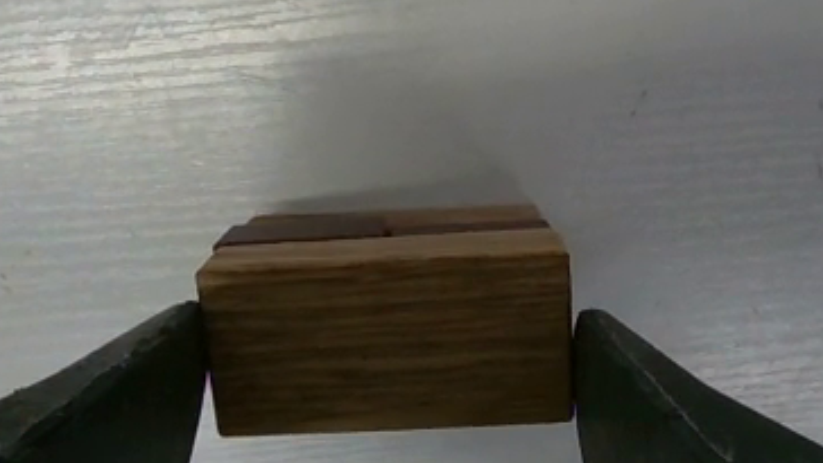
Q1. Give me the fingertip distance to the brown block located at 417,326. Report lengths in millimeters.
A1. From the fingertips, the distance to the brown block located at 417,326 comes to 9 mm.

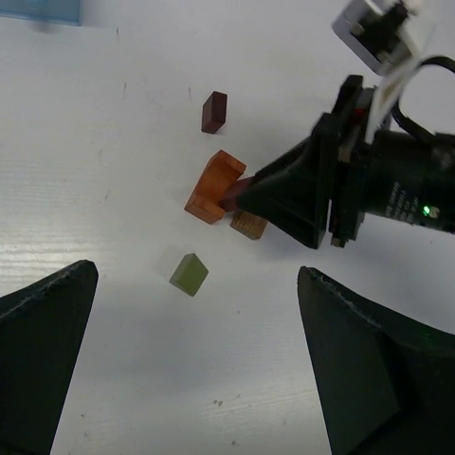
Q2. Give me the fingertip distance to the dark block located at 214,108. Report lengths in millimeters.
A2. From the fingertips, the distance to the dark block located at 214,108 comes to 236 mm.

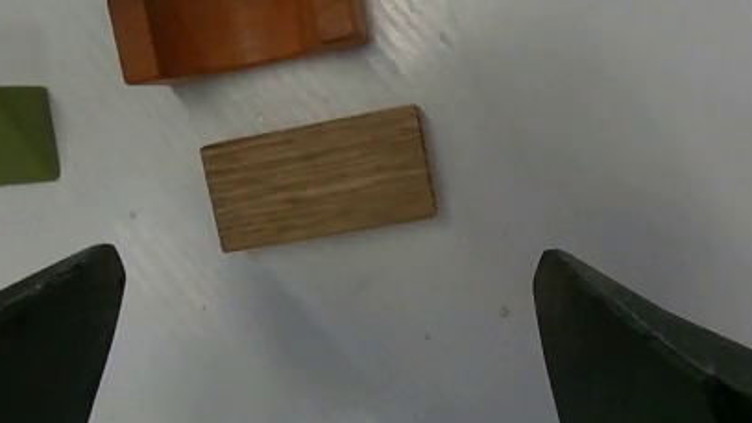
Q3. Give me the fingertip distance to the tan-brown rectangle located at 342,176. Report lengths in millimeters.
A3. From the fingertips, the distance to the tan-brown rectangle located at 342,176 comes to 44 mm.

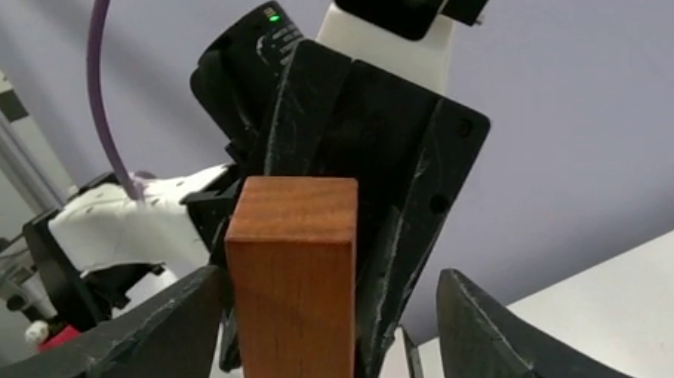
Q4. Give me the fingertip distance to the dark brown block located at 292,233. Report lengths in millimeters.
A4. From the fingertips, the distance to the dark brown block located at 292,233 comes to 21 mm.

